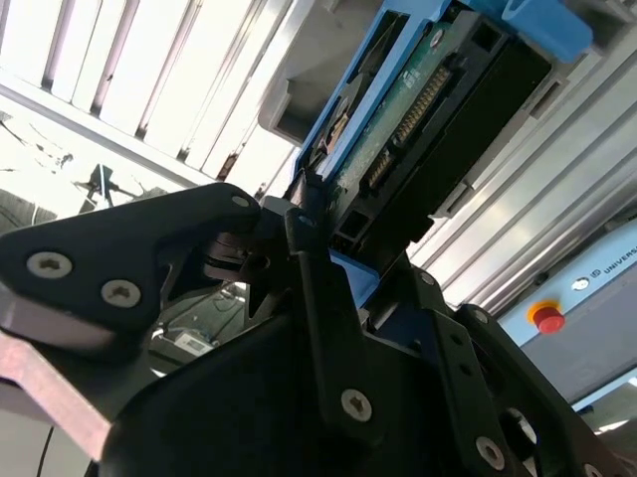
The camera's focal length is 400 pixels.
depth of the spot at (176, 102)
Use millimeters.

approximately 340 mm

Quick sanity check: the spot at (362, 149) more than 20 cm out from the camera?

no

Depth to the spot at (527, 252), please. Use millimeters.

approximately 439 mm

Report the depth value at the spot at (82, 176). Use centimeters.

approximately 124.9 cm

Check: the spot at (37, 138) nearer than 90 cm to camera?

no

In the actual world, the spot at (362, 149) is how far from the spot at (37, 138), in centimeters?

approximately 139.4 cm

